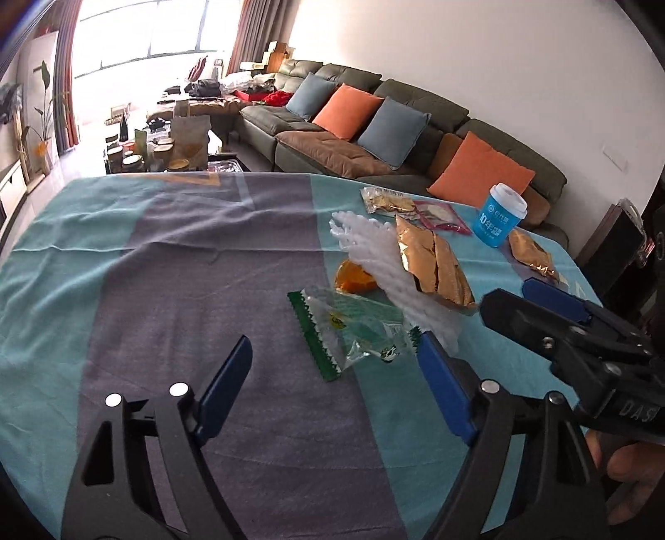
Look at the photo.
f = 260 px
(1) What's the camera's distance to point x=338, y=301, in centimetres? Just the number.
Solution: 15.4
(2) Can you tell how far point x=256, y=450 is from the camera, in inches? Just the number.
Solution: 3.7
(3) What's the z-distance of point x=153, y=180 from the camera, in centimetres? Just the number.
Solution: 21.9
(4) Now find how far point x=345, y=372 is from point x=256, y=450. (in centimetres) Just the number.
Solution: 6.7
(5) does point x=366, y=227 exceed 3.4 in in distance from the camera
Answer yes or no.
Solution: yes
